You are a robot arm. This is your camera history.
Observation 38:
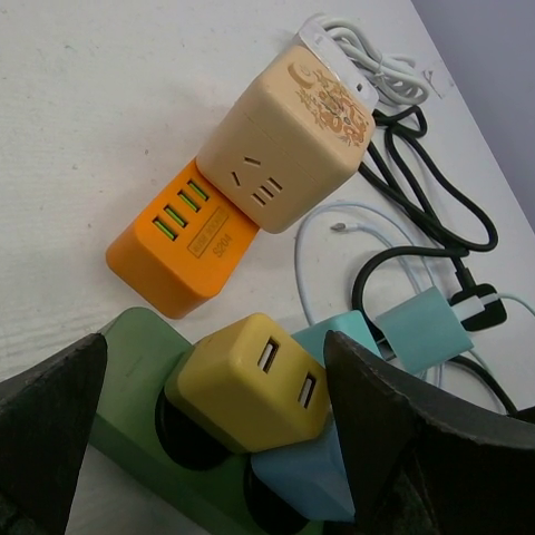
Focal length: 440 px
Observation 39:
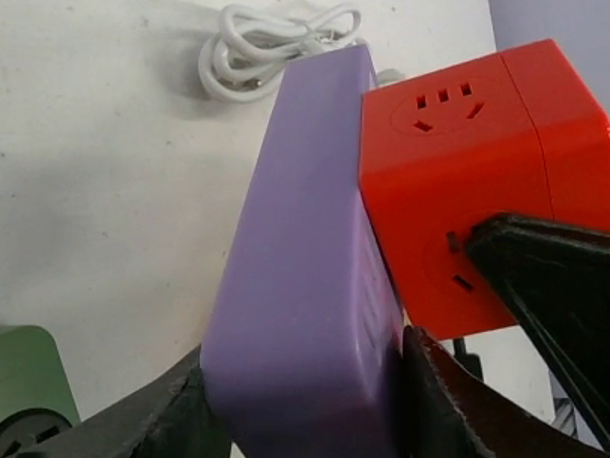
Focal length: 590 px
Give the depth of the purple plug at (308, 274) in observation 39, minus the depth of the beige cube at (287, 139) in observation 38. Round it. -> -0.06 m
